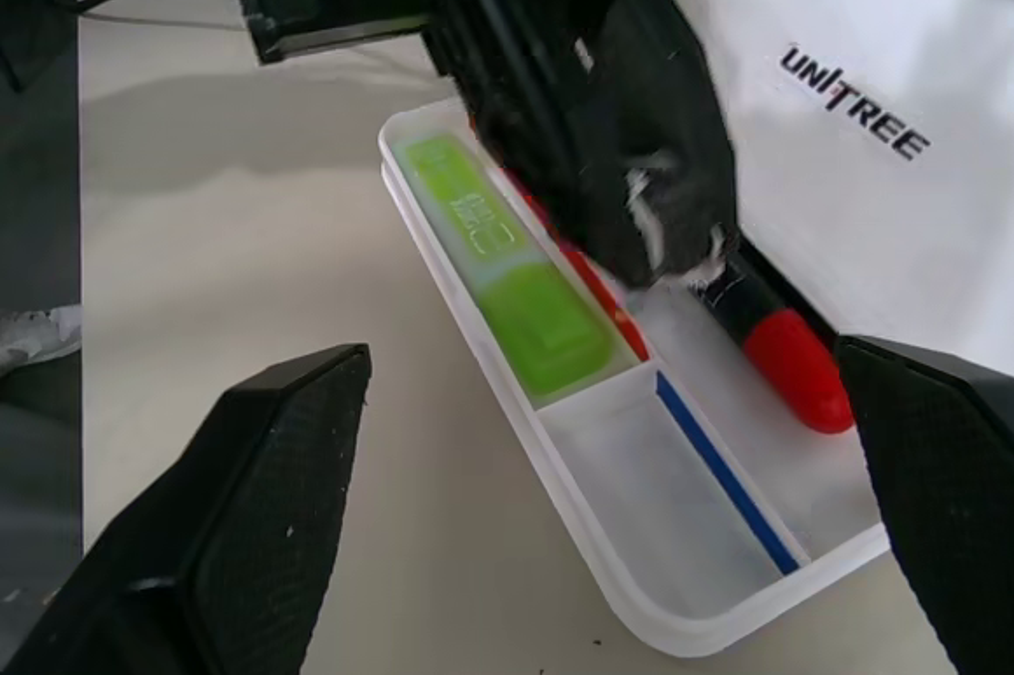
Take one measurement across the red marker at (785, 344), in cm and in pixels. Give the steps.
True size ≈ 1.6 cm
Edge pixels: (758, 367), (806, 327)
Size in the image = √((806 − 758)² + (367 − 327)²) = 62 px
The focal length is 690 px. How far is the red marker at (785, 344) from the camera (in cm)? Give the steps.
Depth = focal length × true size / size in the image = 690 × 1.6 / 62 = 17.8 cm
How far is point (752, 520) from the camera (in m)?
0.154
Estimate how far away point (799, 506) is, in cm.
16.3
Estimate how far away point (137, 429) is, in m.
0.180
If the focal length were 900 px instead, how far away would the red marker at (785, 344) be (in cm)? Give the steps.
Depth = focal length × true size / size in the image = 900 × 1.6 / 62 = 23.2 cm
